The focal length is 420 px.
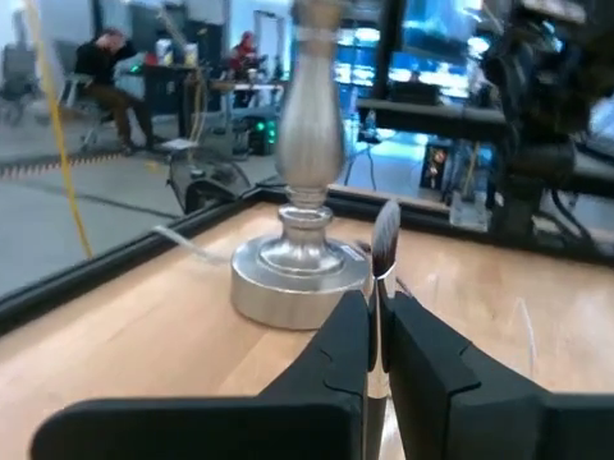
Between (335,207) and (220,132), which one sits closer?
(335,207)

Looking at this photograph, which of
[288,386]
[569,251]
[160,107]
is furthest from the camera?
[160,107]

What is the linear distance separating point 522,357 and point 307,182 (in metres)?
0.220

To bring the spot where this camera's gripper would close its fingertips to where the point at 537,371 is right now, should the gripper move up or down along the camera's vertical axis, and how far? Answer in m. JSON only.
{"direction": "down", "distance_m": 0.087}

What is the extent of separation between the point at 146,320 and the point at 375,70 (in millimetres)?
881

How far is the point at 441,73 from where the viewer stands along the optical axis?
1100 mm

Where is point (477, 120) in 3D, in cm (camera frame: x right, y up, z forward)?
(37.9, 24.2, 89.4)

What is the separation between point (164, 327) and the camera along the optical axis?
0.319m

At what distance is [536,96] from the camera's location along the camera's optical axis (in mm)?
451

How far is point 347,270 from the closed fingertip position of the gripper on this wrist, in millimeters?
256

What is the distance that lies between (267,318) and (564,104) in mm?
364

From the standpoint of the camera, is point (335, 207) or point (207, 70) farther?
point (207, 70)

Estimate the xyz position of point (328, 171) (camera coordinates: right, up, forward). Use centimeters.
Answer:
(1.8, 4.7, 33.4)

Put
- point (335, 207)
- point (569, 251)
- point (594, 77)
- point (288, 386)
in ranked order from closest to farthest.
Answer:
point (288, 386) → point (594, 77) → point (569, 251) → point (335, 207)

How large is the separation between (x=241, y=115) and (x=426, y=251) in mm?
4555

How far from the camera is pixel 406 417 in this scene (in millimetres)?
79

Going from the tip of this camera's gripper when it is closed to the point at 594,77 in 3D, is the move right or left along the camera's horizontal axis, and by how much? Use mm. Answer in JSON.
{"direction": "right", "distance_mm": 229}

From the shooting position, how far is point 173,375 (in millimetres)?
272

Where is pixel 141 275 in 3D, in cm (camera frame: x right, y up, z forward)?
(-15.3, -4.2, 39.5)

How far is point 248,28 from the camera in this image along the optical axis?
15.206 ft

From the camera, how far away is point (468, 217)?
0.586m

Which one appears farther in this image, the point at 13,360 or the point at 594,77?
the point at 594,77

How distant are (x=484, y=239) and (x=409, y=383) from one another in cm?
52.0

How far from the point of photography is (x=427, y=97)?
99.8 centimetres

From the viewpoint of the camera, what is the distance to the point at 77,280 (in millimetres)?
351

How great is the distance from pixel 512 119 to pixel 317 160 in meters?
0.323

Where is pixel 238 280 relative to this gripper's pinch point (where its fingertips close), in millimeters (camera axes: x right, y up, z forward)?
(-73, -22, 237)
